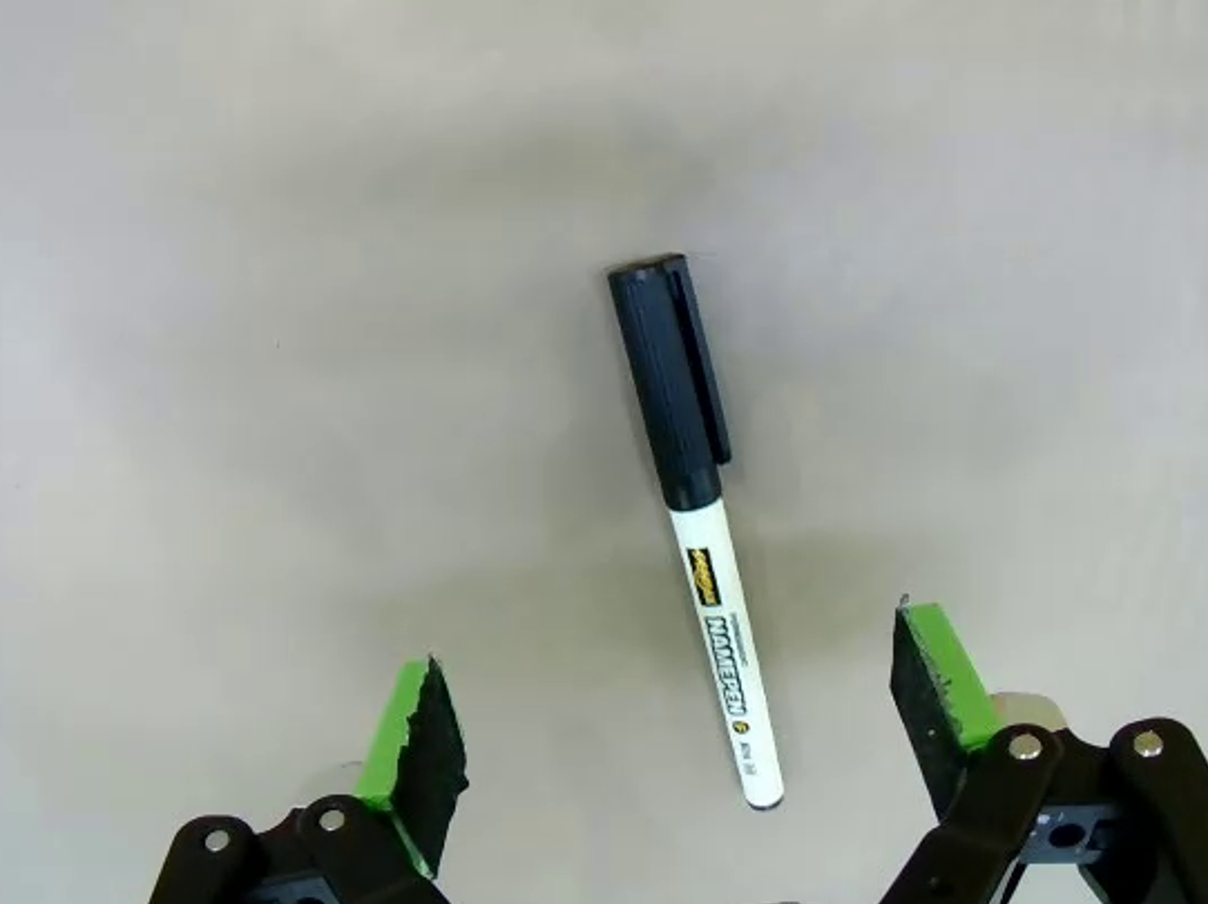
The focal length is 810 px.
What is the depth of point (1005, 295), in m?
0.168
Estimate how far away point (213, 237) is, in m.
0.162
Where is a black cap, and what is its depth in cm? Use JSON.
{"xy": [657, 306], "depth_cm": 15.8}
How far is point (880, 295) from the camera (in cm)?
16.8
